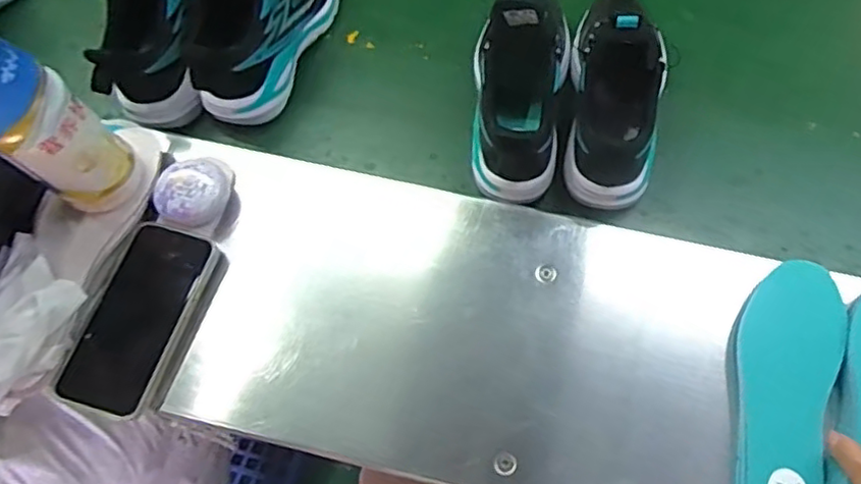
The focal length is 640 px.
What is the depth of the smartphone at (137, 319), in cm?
51.6
